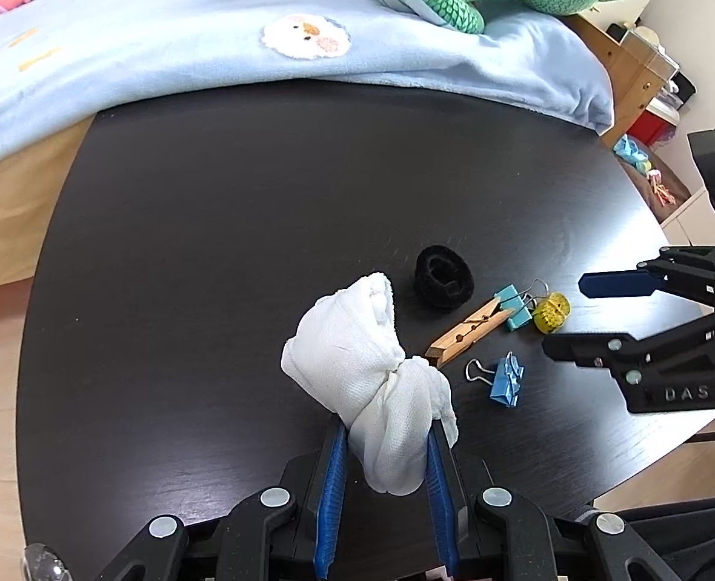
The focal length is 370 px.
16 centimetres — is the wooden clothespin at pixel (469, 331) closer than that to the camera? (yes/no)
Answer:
No
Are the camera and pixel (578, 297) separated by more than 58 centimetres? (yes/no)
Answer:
No
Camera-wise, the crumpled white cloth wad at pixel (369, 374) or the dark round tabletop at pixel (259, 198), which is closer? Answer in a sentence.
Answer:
For the crumpled white cloth wad at pixel (369, 374) versus the dark round tabletop at pixel (259, 198), closer to the camera is the crumpled white cloth wad.
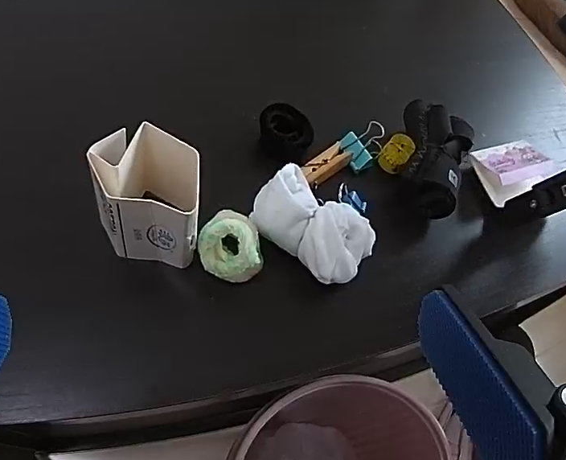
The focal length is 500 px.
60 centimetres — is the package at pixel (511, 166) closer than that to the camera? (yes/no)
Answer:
Yes
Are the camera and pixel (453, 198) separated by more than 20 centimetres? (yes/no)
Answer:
Yes
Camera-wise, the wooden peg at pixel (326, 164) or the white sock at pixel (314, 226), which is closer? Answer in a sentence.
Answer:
For the wooden peg at pixel (326, 164) versus the white sock at pixel (314, 226), closer to the camera is the white sock.
